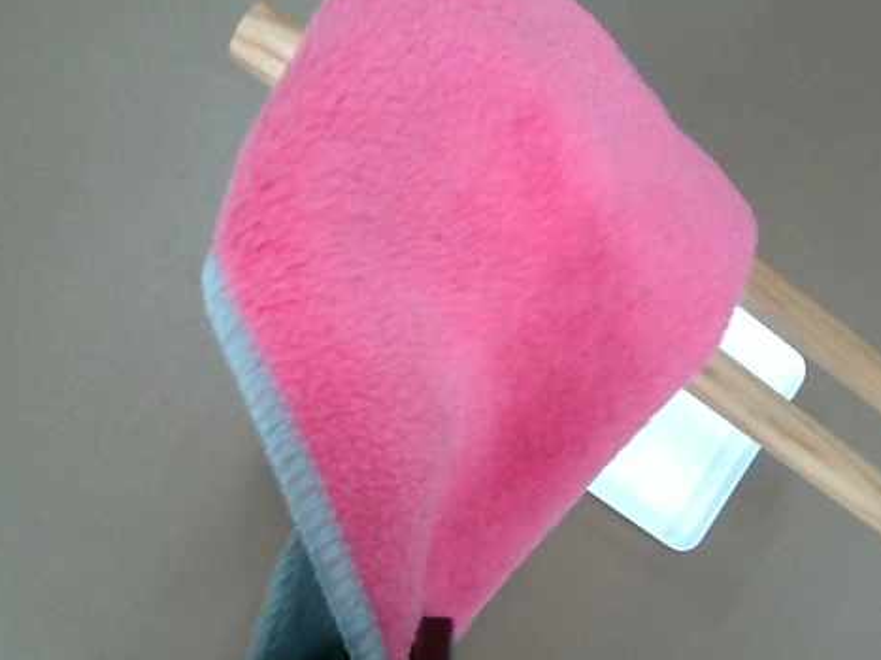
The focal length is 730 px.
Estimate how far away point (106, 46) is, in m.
0.281
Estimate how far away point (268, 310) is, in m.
0.129
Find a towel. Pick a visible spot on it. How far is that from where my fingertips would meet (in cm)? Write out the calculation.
Where the fingertips would meet: pixel (401, 659), depth ~ 16.4 cm
Towel: pixel (482, 257), depth ~ 15.6 cm
Ahead = object depth - fingertip depth = 15.6 - 16.4 = -0.8 cm
Right of the fingertips ~ 1.8 cm
Down from the fingertips ~ -8.9 cm
Distance = sqrt(ahead**2 + right**2 + down**2) = sqrt((-0.8)**2 + 1.8**2 + (-8.9)**2) = 9.1 cm
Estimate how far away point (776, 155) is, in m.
0.333
